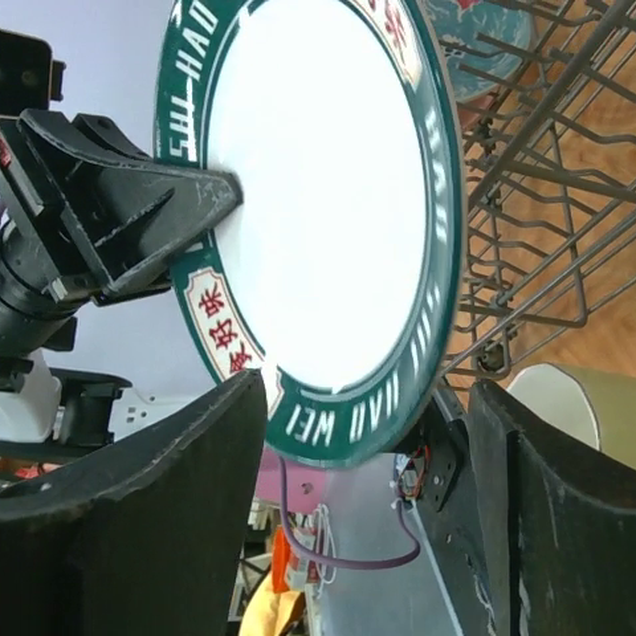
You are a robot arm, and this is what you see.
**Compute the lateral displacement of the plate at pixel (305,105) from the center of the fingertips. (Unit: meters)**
0.025 m left, roughly.

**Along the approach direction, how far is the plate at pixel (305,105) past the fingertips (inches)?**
4.4 in.

